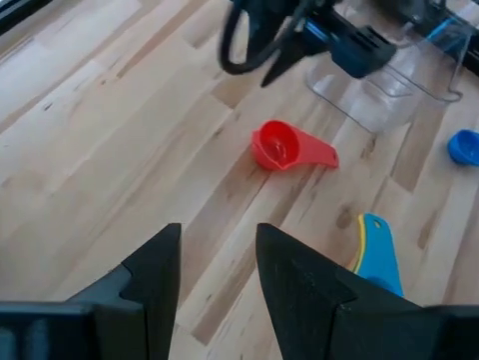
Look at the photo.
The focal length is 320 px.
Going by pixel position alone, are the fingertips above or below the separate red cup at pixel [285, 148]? The fingertips appear below the separate red cup at pixel [285, 148] in the photo.
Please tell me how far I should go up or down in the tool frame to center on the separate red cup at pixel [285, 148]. Shift 4.4 cm down.
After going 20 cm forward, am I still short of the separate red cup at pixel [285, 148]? yes
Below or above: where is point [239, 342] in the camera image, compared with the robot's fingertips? In the camera image, point [239, 342] is below the robot's fingertips.
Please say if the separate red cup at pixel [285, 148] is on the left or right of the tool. That's right.
